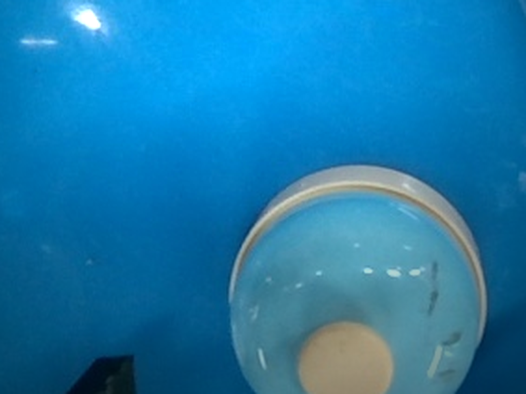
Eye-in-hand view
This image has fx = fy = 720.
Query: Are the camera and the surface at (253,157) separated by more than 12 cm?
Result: Yes.
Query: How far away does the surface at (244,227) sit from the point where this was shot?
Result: 19.7 cm.
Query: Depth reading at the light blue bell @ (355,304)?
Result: 15.5 cm.
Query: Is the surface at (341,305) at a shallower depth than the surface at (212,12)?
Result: Yes.
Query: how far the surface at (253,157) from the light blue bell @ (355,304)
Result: 5.3 cm.
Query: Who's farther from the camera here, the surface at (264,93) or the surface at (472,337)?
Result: The surface at (264,93).
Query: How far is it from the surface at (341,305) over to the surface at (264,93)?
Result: 5.9 cm.
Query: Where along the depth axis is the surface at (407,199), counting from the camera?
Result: 16.9 cm.
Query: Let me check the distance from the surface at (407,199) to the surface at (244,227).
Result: 4.8 cm.
